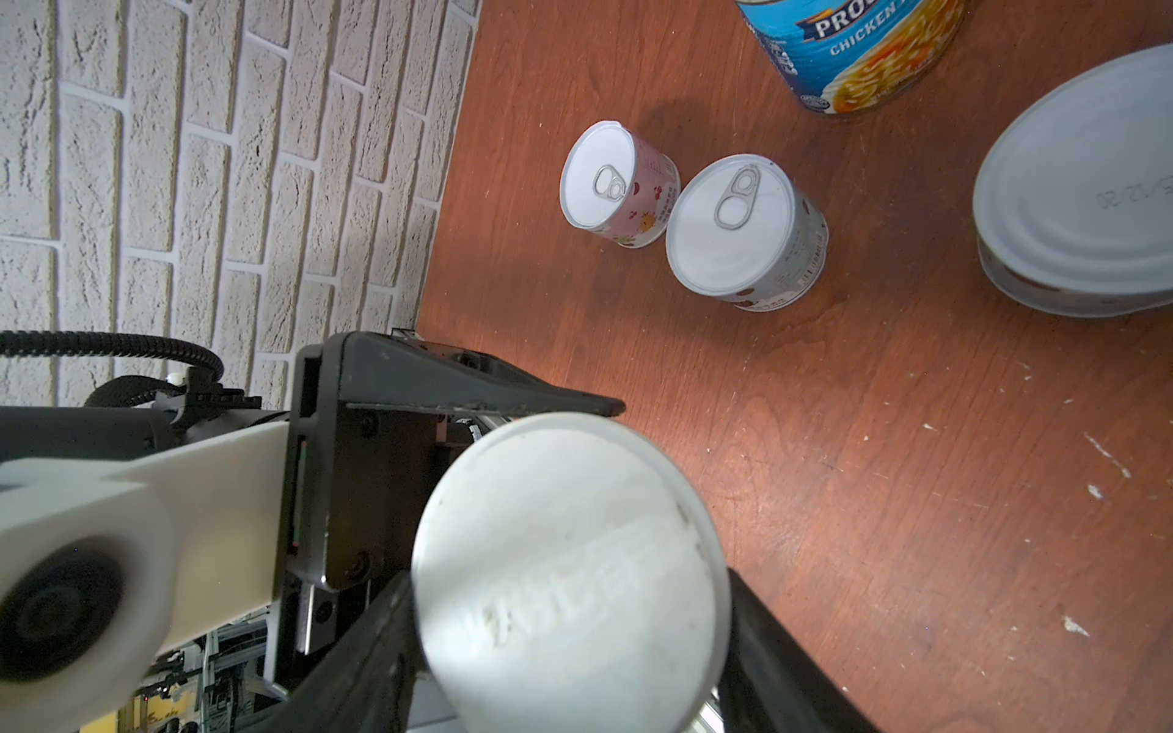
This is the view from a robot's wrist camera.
- the pale-labelled can at column 747, row 230 width (real): 9 centimetres
